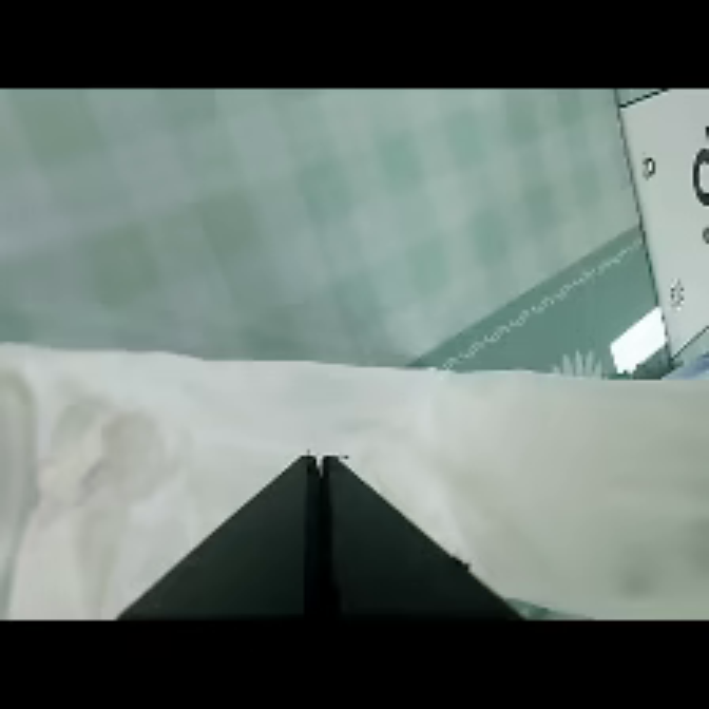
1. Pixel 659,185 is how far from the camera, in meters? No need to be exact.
0.80 m
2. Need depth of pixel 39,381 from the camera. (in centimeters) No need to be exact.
39 cm
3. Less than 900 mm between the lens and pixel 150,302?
yes
